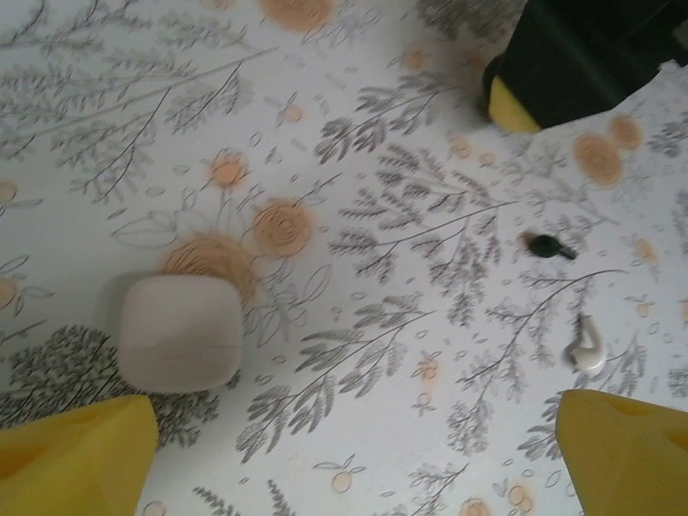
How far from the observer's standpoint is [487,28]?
28.5cm

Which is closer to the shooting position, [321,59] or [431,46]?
[321,59]

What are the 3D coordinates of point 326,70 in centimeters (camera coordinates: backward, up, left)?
(-23.5, 10.6, 1.2)

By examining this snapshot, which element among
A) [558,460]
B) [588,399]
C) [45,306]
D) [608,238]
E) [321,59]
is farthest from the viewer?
[608,238]

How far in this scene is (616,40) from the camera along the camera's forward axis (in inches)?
6.66

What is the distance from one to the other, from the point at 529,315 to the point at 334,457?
128 millimetres

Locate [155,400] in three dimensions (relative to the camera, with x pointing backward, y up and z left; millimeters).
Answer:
(-166, -56, 77)

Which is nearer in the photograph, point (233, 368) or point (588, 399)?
point (588, 399)

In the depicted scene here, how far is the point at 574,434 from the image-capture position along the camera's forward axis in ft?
0.292

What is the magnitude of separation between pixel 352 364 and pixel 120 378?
96 mm

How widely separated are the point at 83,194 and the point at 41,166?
0.021 m

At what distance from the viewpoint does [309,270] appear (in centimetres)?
19.9

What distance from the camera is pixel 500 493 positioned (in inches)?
7.72

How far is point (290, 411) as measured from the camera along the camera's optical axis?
0.180m

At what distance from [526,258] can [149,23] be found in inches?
9.35

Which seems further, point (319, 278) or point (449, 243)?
point (449, 243)

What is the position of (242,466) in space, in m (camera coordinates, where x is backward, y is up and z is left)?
(-0.168, -0.084, 0.043)

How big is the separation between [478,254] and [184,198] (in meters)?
0.154

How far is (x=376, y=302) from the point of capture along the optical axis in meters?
0.205

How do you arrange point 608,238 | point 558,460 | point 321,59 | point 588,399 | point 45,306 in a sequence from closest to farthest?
point 588,399 < point 45,306 < point 558,460 < point 321,59 < point 608,238

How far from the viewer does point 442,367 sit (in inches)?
8.09

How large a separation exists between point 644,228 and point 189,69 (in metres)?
0.294

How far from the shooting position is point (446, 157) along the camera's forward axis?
0.796 ft
